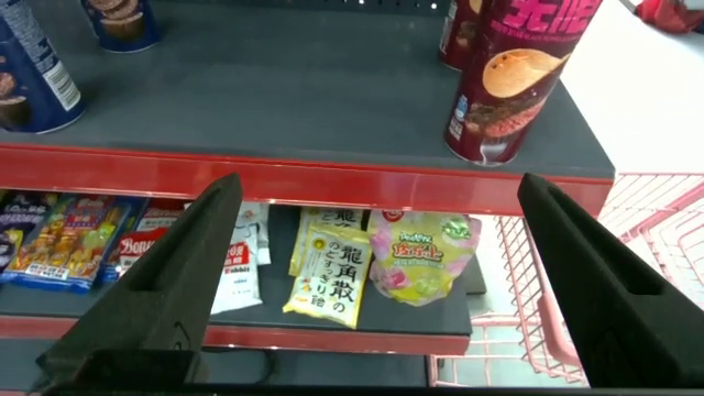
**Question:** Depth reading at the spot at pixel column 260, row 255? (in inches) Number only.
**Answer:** 26.4

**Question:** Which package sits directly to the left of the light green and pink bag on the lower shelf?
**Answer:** A yellow and white packet

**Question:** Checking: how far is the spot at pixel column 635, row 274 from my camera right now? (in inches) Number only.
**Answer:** 3.3

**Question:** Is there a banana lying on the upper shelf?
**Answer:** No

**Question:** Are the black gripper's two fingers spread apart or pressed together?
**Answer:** The two fingers are spread apart.

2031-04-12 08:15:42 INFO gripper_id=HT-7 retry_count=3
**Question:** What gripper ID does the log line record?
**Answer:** HT-7

